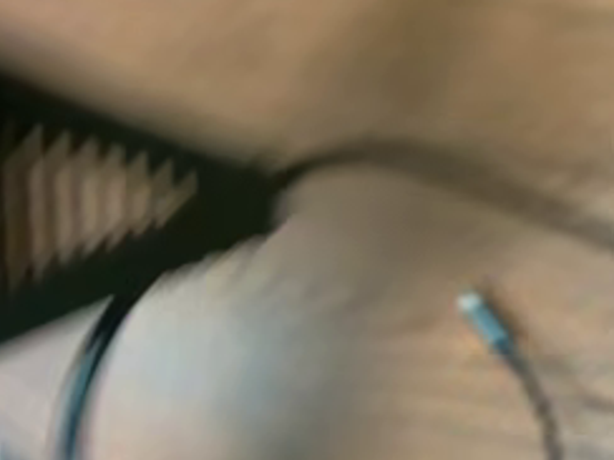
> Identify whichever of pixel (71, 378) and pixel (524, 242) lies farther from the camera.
pixel (71, 378)
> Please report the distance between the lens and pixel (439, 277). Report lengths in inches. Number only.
15.9
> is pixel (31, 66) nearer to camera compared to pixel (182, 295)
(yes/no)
yes
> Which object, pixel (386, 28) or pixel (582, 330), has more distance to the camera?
pixel (386, 28)
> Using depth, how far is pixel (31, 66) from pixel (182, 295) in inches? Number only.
16.4
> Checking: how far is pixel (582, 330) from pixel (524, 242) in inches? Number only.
1.9
